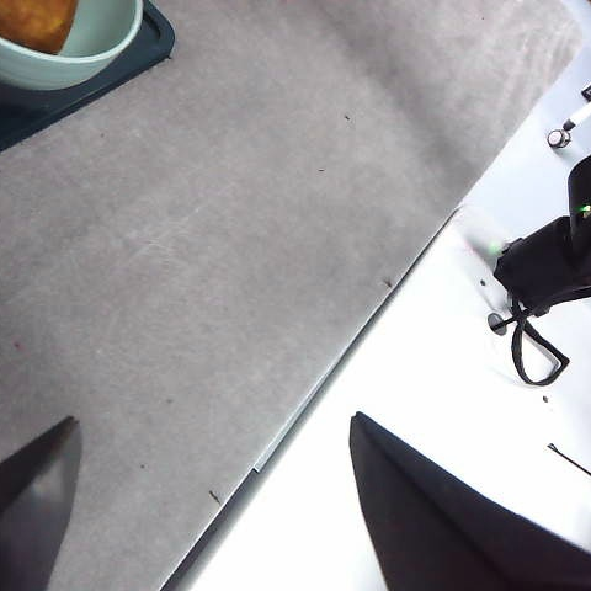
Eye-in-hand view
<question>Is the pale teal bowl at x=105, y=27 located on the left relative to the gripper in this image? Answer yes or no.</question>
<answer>Yes</answer>
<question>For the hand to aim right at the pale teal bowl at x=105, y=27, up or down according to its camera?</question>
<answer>Up</answer>
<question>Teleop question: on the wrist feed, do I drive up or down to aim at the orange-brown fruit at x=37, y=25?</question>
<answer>Up</answer>
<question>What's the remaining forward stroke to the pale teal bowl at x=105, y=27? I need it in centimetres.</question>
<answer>28 centimeters</answer>
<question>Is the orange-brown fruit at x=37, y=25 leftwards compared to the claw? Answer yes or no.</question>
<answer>Yes</answer>
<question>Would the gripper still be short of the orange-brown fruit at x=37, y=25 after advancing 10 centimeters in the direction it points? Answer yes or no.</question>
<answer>Yes</answer>
